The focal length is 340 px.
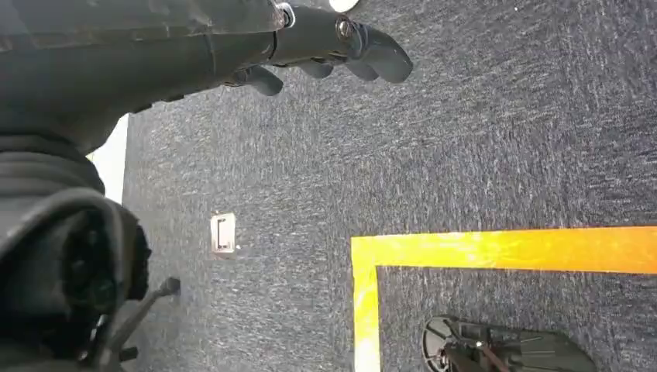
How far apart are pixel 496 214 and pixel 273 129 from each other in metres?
0.563

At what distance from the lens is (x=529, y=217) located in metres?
0.488

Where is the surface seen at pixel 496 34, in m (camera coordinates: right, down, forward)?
(0.271, -0.245, 0.536)

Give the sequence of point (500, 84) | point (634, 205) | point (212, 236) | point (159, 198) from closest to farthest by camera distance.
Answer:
point (634, 205), point (500, 84), point (212, 236), point (159, 198)

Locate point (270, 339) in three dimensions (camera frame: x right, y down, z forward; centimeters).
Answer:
(-13.9, 37.2, 81.9)

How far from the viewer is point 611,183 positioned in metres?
0.434

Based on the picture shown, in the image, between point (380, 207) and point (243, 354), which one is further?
point (243, 354)

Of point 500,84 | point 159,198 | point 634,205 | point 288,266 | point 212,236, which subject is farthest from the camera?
point 159,198

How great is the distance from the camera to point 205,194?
105.2cm

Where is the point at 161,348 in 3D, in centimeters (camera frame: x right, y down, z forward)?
(-57.4, 55.8, 115.4)

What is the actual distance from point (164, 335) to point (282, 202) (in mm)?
727

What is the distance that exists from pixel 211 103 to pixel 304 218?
549 millimetres

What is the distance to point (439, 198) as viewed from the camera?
1.885 ft

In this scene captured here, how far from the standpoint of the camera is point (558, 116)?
47.5cm

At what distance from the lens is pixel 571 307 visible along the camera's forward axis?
1.468ft

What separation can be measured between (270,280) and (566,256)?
24.31 inches

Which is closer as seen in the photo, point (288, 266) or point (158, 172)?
point (288, 266)

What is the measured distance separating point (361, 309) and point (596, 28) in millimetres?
587

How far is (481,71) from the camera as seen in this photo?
54.6 centimetres

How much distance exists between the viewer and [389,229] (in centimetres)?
63.1

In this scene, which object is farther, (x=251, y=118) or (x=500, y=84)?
(x=251, y=118)

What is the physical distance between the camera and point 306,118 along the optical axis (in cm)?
79.0

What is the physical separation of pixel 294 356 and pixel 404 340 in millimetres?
295
